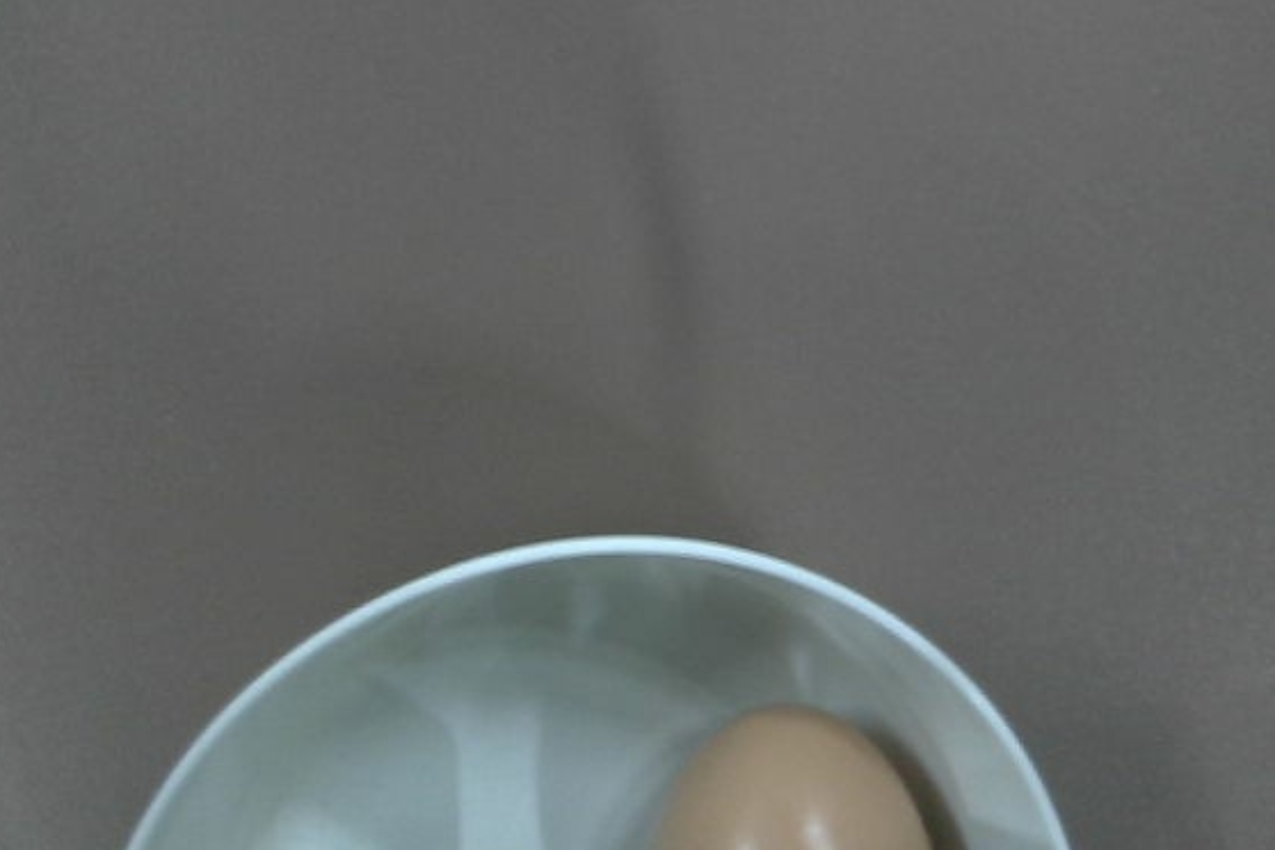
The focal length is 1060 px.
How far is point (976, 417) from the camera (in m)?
0.18
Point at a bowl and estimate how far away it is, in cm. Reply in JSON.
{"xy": [508, 709], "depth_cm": 16.8}
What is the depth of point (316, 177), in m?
0.17
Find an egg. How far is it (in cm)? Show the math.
Position in the image: (787, 794)
Opposite edges: (672, 790), (905, 790)
Span in pixels = 905 − 672 = 233 px
Actual span ≈ 3.2 cm
Depth = focal length × actual span / span in pixels = 1060 × 3.2 / 233 = 14.6 cm
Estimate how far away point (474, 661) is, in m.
0.17
